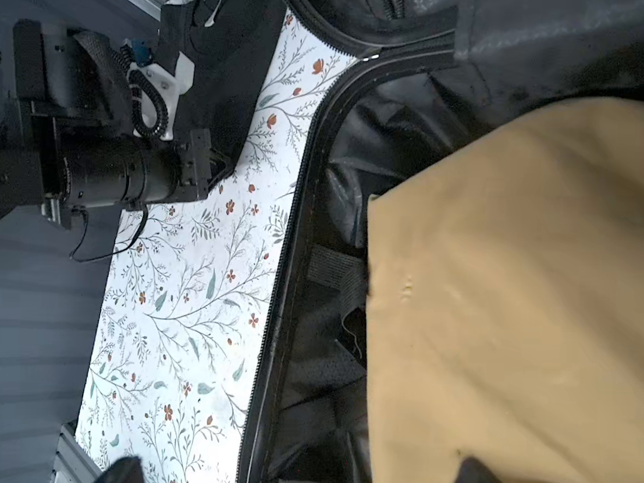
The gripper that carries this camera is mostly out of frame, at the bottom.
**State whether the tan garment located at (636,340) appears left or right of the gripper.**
right

